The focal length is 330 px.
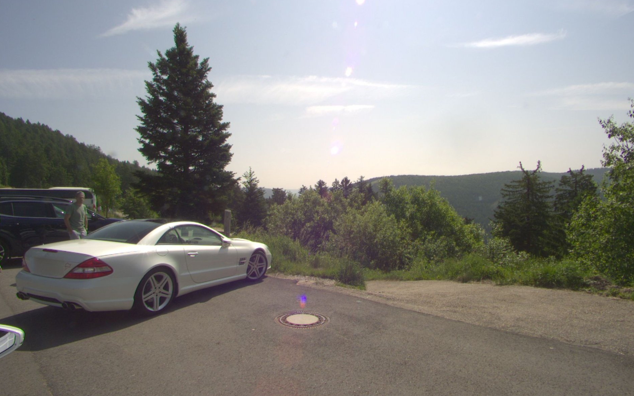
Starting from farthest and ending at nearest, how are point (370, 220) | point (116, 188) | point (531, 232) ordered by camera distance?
point (531, 232)
point (116, 188)
point (370, 220)

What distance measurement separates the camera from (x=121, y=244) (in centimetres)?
456

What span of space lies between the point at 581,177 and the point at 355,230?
1985 inches

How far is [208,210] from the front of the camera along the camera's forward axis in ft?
60.1

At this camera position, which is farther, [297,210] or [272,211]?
[272,211]

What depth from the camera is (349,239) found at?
602 inches

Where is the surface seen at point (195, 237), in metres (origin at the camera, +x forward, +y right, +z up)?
(6.69, -2.47, -0.78)

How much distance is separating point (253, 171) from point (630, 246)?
26.4 metres

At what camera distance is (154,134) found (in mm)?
19111

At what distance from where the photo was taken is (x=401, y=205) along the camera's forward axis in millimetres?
17861

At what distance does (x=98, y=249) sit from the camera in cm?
423

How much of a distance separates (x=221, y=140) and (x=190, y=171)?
98.7 inches

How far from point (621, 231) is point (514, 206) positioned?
51.0 m

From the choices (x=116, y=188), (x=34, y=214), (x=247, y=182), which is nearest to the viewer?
(x=34, y=214)

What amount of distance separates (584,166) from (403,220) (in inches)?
1784

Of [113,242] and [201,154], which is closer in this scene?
[113,242]

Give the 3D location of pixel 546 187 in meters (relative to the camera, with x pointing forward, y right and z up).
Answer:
(52.65, 36.48, 1.58)

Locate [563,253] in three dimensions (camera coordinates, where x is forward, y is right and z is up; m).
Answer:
(28.47, 21.24, -4.58)

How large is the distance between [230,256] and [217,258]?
1.30ft

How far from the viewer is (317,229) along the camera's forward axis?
2246 cm

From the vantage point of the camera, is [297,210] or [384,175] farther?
[297,210]

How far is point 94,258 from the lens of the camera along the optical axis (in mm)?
4058

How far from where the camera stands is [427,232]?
17467 millimetres
